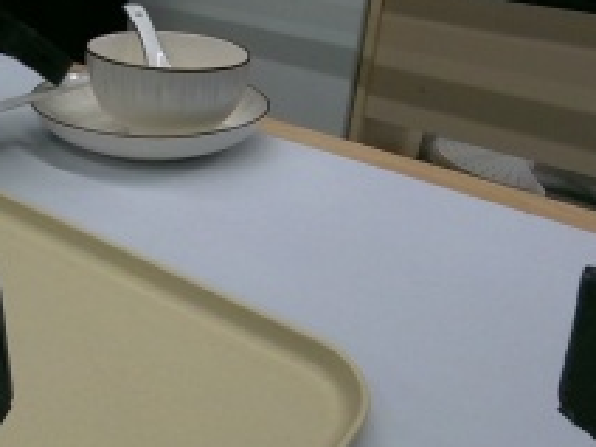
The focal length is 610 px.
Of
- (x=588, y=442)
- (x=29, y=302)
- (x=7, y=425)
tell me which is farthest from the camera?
(x=29, y=302)

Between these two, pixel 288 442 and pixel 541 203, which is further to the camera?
pixel 541 203

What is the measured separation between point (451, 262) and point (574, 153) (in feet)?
3.832

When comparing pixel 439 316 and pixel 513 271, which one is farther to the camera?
pixel 513 271

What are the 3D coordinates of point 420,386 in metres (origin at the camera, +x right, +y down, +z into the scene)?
(0.049, 0.067, 0.254)

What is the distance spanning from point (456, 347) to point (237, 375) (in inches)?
4.06

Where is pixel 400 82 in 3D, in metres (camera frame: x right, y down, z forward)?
(0.239, -0.335, 1.517)

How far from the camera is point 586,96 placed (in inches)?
52.42

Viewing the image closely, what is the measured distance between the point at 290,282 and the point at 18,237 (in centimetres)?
14.5

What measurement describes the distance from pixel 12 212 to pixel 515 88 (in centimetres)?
127.1

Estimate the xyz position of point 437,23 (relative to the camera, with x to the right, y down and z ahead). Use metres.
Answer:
(0.302, -0.441, 1.417)

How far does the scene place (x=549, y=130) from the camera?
1393mm

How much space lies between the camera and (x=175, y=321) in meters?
0.266

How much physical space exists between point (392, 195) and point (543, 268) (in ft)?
0.357

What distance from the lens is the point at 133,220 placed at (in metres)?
0.348

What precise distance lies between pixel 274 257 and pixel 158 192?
3.94 inches

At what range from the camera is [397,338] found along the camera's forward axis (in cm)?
28.1

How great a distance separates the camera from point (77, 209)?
13.92 inches

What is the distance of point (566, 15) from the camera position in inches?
50.70

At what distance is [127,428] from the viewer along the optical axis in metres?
0.209

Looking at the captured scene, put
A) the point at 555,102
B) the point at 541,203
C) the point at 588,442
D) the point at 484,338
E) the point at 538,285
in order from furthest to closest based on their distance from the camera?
the point at 555,102 > the point at 541,203 > the point at 538,285 > the point at 484,338 > the point at 588,442

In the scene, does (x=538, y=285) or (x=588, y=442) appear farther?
(x=538, y=285)

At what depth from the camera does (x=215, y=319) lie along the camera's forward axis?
10.57 inches
